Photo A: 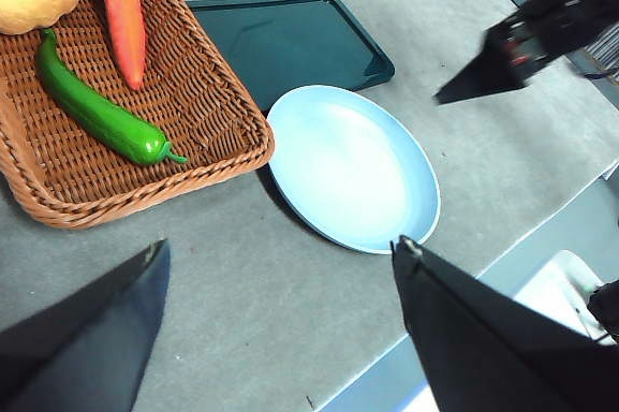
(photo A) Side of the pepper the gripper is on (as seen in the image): right
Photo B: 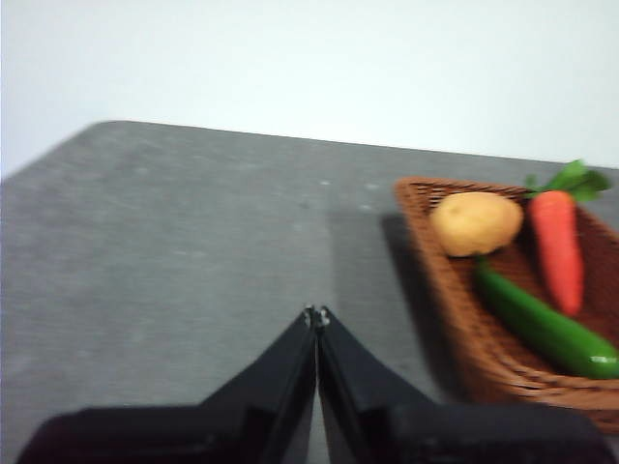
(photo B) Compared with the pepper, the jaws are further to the left in the image.
